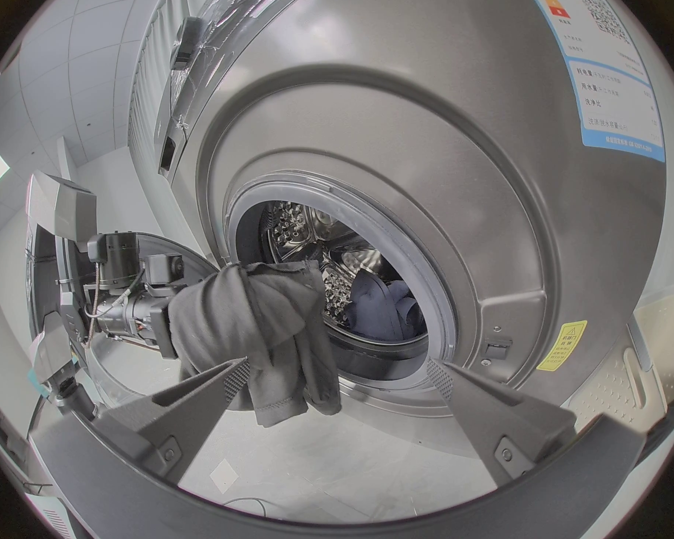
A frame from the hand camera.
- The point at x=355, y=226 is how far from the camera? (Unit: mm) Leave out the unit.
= 127
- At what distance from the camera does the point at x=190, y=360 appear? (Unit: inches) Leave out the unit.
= 4.4
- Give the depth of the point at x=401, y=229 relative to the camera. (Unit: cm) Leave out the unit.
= 11.4
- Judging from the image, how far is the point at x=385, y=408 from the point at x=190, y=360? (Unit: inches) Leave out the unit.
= 12.8
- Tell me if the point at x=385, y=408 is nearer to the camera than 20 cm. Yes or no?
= No
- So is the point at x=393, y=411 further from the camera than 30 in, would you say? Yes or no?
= No
